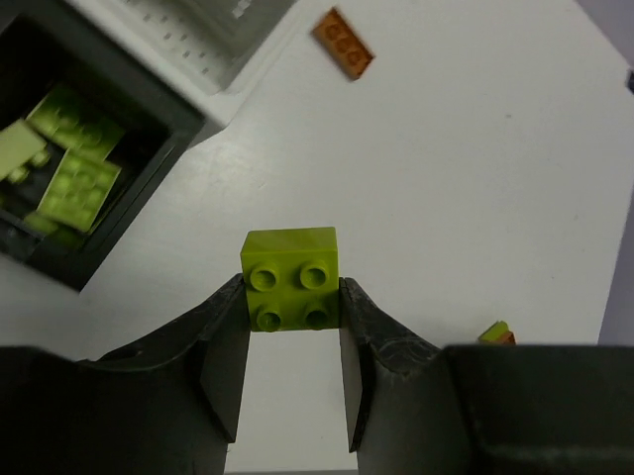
### distance from camera to the lime-and-green lego located at x=289, y=264?
12.5 cm

### If you measured straight from the black container located at x=52, y=47 to the lime-and-green lego located at x=289, y=264 with a ruler, what would you get?
16.0 cm

### Does the lime-and-green lego located at x=289, y=264 measure less than 6.4 cm from side to side?
yes

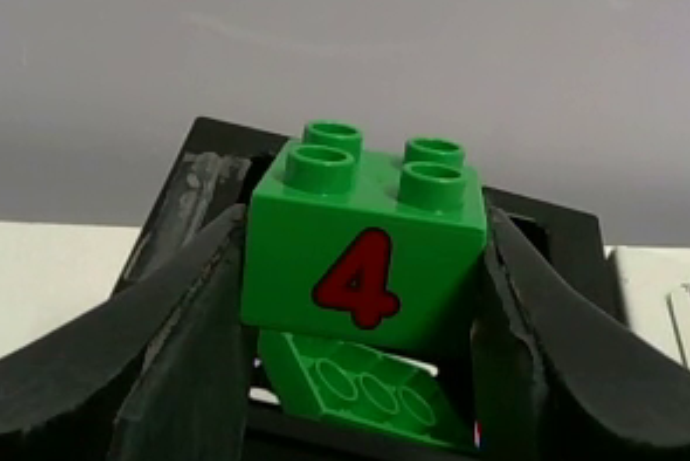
### distance from camera to the green lego located at x=363, y=237?
12.1 cm

### Does the green lego located at x=363, y=237 measure less than 2 cm from side to side?
no

